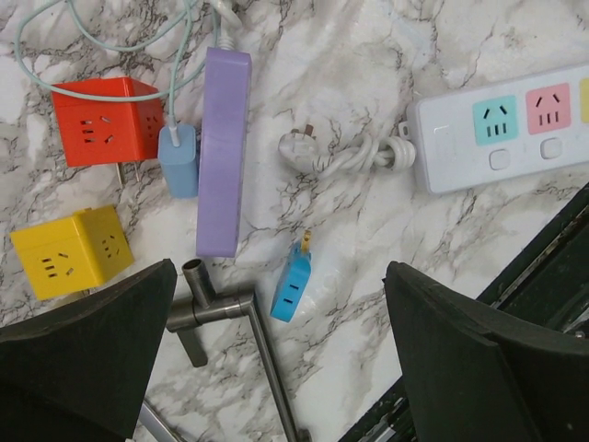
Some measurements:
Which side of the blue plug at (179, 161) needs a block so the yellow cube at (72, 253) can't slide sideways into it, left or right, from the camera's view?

left

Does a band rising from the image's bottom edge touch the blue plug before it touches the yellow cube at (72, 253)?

no

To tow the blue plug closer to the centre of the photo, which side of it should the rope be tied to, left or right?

right

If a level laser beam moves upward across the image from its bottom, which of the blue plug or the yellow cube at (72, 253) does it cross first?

the yellow cube

